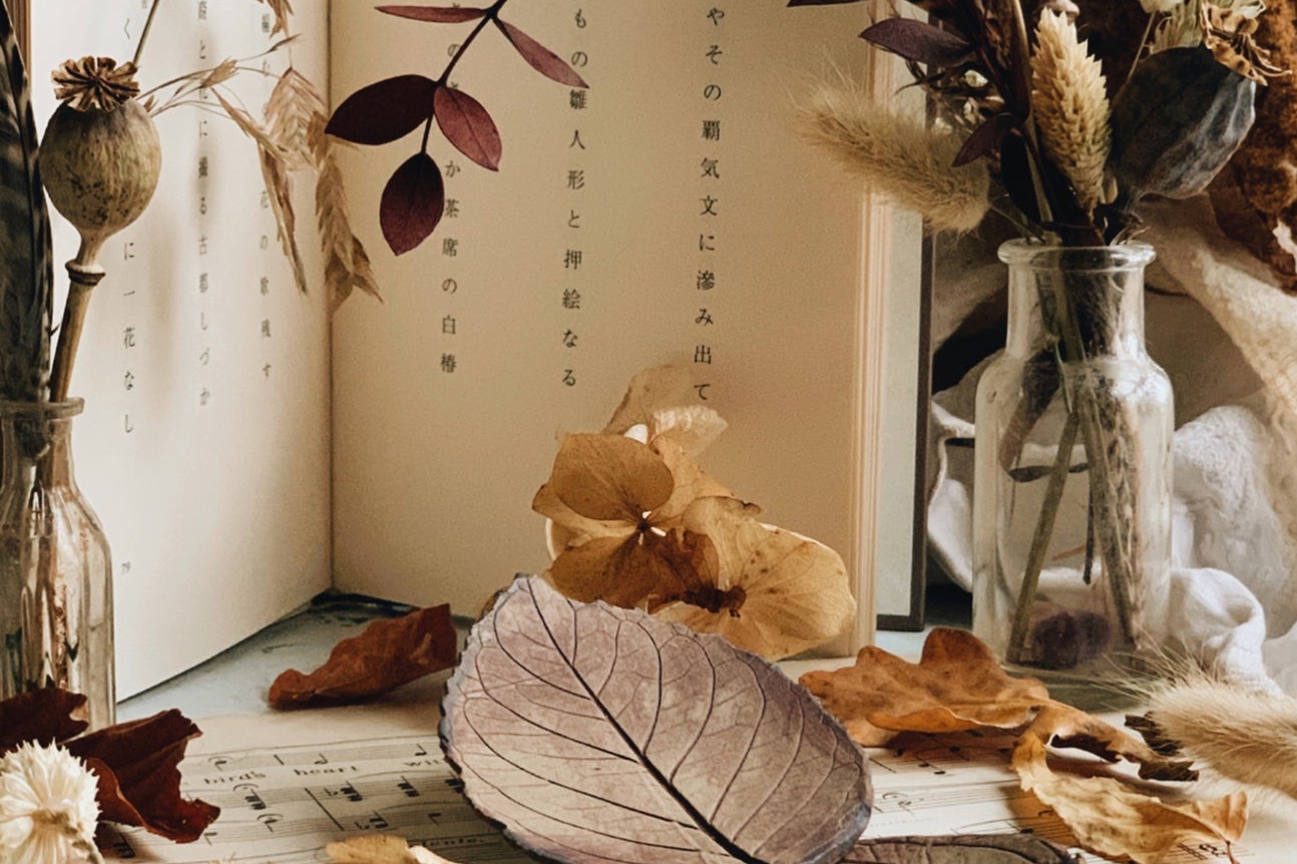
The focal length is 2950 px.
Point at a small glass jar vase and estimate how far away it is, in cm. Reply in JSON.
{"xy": [1073, 473], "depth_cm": 64.5}
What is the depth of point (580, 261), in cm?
66.7
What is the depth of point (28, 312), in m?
0.566
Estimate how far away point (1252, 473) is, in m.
0.699
